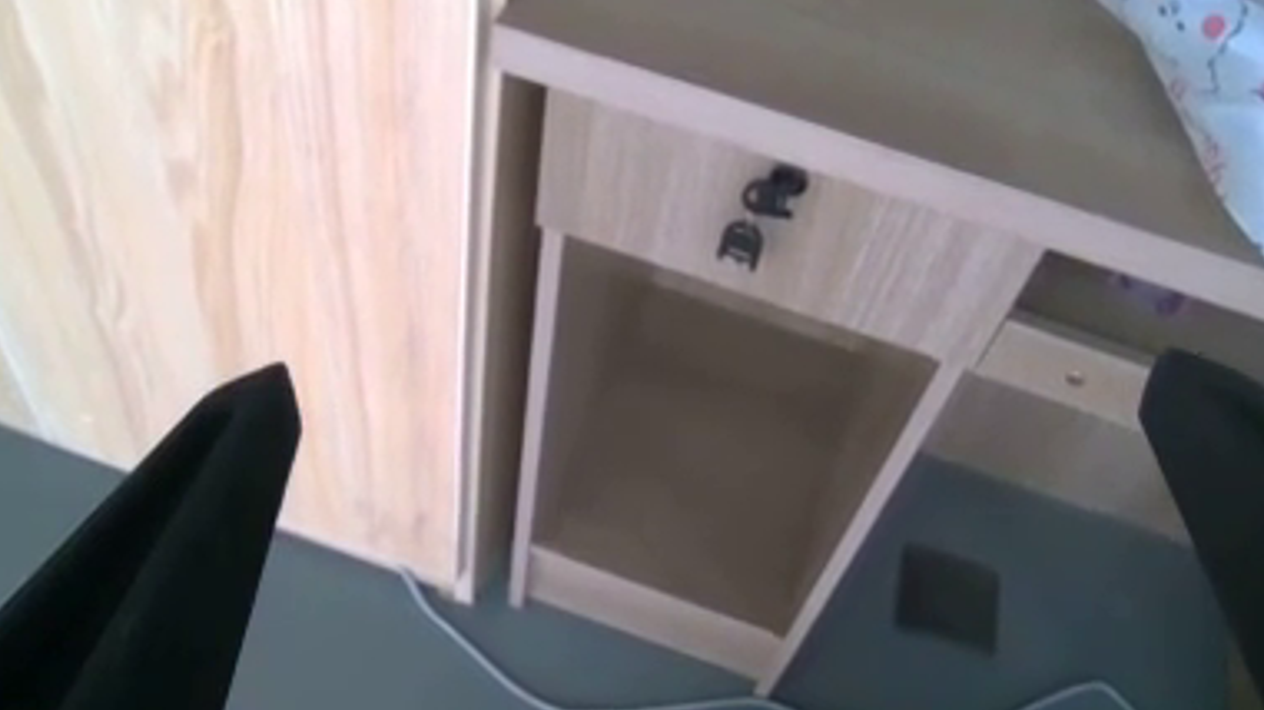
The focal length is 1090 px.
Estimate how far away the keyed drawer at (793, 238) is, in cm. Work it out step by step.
True size ≈ 26.1 cm
Endpoints: (545, 156), (973, 299)
Apparent size = √((973 − 545)² + (299 − 156)²) = 451 px
Depth = focal length × true size / apparent size = 1090 × 26.1 / 451 = 63.1 cm
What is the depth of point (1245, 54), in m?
0.51
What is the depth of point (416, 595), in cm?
110.4
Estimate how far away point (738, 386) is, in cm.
114.6
